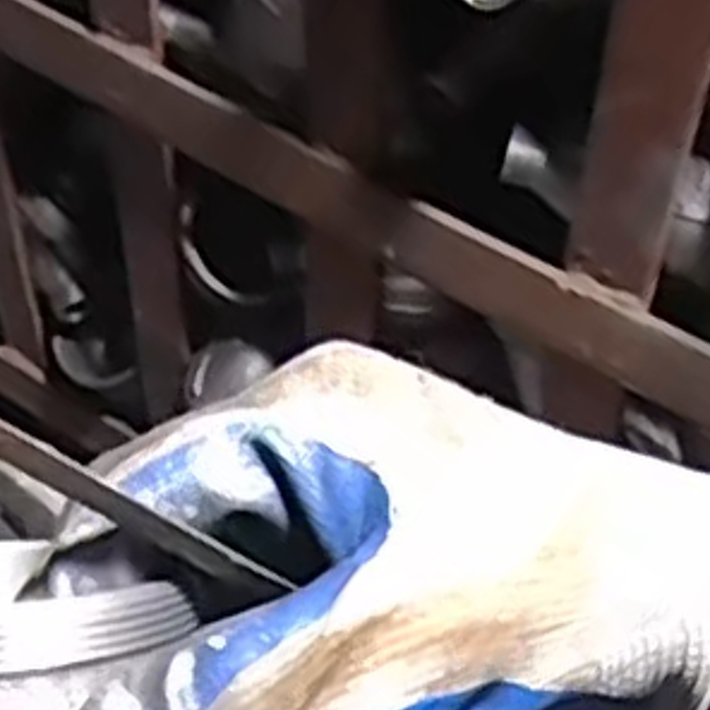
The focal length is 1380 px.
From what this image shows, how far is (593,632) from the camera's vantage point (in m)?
0.22

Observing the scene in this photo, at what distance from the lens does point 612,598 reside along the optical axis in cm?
22.5

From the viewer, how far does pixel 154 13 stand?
66.1cm

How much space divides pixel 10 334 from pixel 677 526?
76.0cm

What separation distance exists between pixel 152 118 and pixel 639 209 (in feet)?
0.84

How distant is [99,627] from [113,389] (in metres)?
0.69

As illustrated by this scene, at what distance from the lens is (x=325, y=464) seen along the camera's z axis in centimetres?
23.5

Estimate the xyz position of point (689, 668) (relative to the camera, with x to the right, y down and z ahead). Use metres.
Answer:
(0.059, 0.055, 0.235)

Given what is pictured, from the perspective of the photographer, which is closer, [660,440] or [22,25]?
[660,440]

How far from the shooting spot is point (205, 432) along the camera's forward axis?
0.774 feet

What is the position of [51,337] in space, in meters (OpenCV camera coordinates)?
(-0.197, -0.010, 0.915)

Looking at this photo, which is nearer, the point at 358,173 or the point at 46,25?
the point at 358,173

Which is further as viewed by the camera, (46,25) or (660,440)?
(46,25)

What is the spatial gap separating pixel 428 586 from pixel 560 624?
2.3 centimetres

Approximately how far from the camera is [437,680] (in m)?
0.22

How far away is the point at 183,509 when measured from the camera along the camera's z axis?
23.3cm

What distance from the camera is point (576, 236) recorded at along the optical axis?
0.56 m

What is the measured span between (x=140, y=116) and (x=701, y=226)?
0.941 feet

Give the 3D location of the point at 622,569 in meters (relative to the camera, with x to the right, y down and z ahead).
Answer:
(0.045, 0.036, 0.229)

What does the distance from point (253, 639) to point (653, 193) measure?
1.163 ft

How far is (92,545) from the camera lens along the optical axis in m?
0.23
